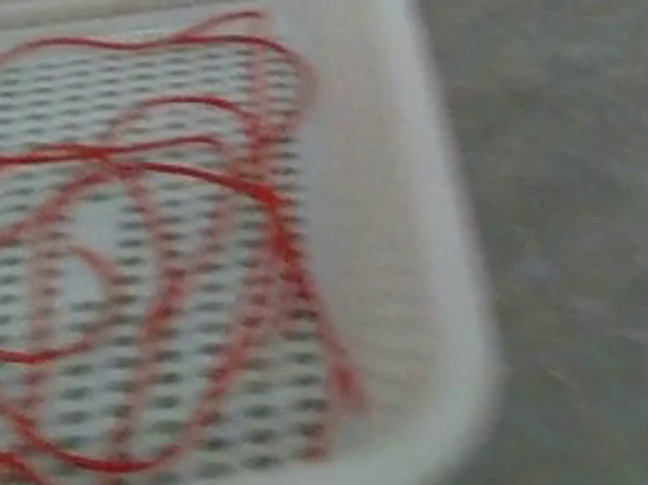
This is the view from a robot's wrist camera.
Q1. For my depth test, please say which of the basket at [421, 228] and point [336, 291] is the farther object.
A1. Point [336, 291], by depth.

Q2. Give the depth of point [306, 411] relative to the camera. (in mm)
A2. Roughly 356 mm.

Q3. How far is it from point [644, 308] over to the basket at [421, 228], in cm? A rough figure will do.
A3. approx 14 cm

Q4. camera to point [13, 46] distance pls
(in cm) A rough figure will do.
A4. Point [13, 46] sits about 49 cm away.

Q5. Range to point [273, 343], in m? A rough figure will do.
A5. Looks like 0.37 m.

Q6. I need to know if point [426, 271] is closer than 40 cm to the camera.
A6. yep

